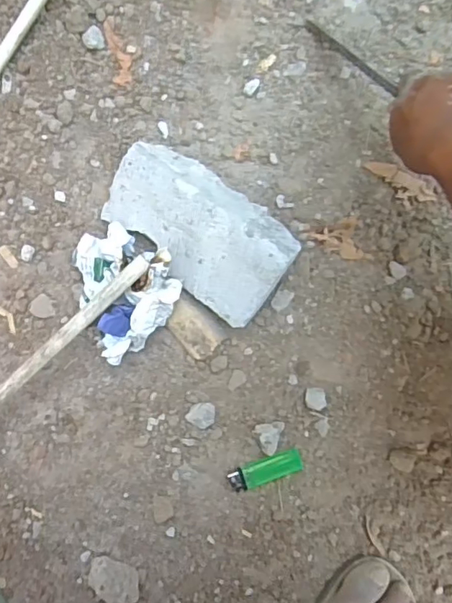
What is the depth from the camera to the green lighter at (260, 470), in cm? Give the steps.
Edge pixels: (228, 483), (301, 457)
Actual span across the view ≈ 8.2 cm
Apparent span = √((301 - 228)² + (483 - 457)²) = 77 px
Focal length ≈ 530 px
Depth = focal length × actual span / apparent span = 530 × 8.2 / 77 = 56.4 cm
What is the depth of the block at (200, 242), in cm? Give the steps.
Edge pixels: (119, 165), (274, 289)
Actual span across the view ≈ 20.3 cm
Apparent span = √((274 - 119)² + (289 - 165)²) = 198 px
Depth = focal length × actual span / apparent span = 530 × 20.3 / 198 = 54.3 cm
